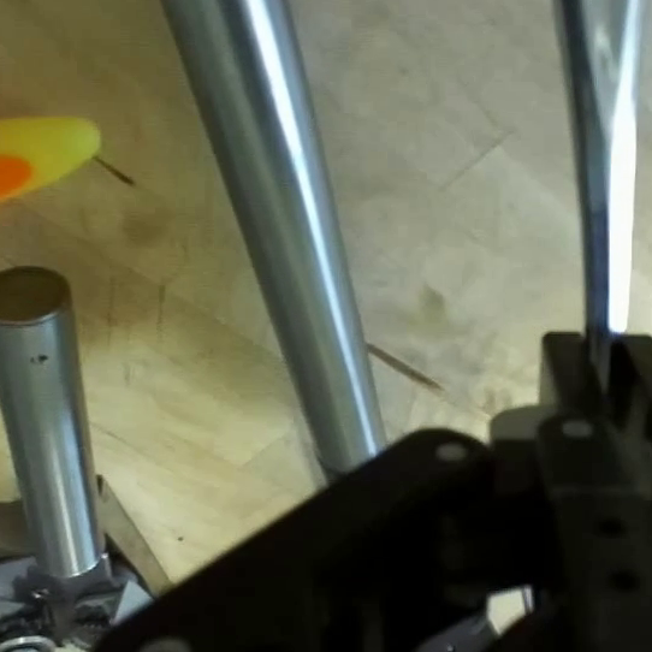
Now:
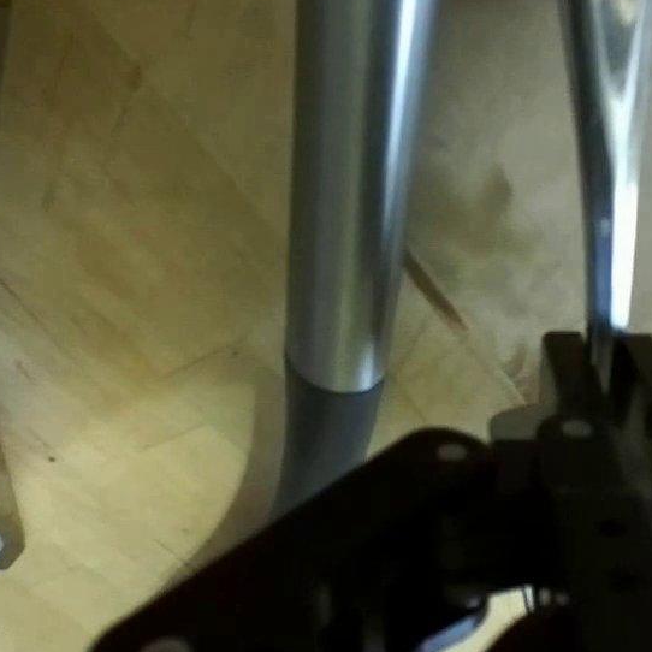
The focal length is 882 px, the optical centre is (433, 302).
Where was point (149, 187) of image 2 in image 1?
[192, 354]
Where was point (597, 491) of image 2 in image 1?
on the gripper
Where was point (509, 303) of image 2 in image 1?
[469, 367]
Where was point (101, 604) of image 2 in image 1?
hidden
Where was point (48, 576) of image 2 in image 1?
hidden
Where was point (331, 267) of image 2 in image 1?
[323, 398]
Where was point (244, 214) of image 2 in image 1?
[263, 355]
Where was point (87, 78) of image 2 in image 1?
[130, 301]
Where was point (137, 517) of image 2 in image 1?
hidden
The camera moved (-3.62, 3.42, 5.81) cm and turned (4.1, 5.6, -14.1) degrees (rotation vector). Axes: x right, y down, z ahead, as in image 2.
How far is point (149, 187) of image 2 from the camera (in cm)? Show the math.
Match in image 1: (192, 354)
Lens distortion: small
Corrected for the turn = (192, 354) rotated by (-4.1, -5.6, 14.1) degrees = (82, 346)
Shift in y = 346 - 187 = 159 px
Pixels from centre = 346 - 302 = 44 px
Depth = (focal length × move down - pixels from centre × move ahead) / shift = (882 × 3.42 - 44 × 5.81) / 159 = (3016.44 - 255.64) / 159 = 2760.8 / 159 = 17.4 cm
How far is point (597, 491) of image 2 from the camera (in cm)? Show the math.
Match in image 1: it moves with the camera, so can't triangulate
Depth by eye ≈ 10.5 cm
